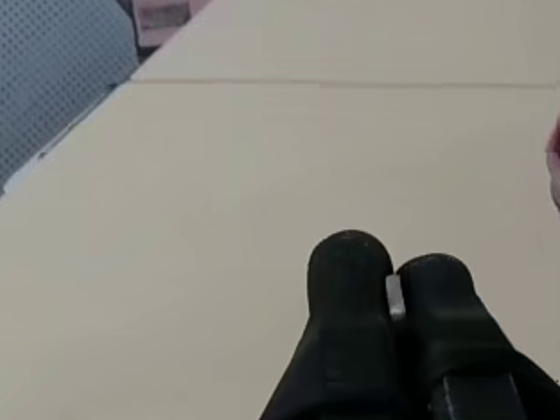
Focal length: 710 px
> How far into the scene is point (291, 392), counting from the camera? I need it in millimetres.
Around 70 millimetres.
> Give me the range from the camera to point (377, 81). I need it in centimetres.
Around 39.3 centimetres.
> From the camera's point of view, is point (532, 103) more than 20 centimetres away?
Yes.
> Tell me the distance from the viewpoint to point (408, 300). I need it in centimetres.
Around 9.1 centimetres.
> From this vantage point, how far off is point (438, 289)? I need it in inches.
Around 3.5 inches.
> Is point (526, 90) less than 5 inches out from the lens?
No.
